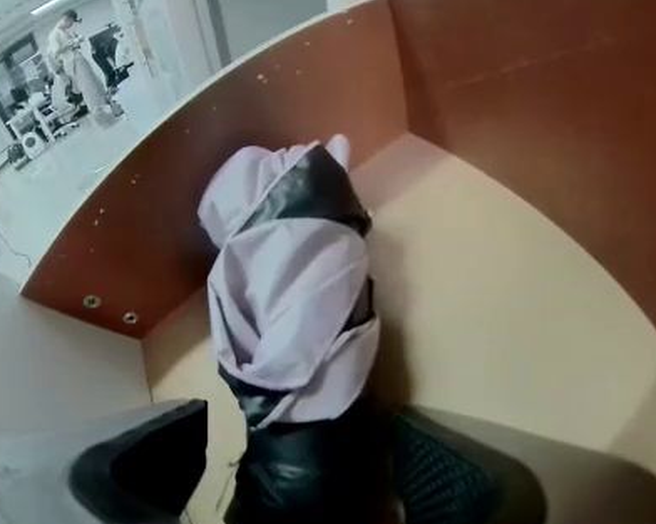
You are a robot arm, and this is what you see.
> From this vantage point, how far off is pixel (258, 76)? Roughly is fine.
About 4 inches.
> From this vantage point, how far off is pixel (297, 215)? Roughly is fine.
About 4 inches.
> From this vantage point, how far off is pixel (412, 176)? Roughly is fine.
About 6 inches.
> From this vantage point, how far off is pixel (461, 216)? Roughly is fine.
About 6 inches.
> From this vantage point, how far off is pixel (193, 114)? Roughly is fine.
About 4 inches.
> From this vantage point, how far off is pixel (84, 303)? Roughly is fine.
About 4 inches.
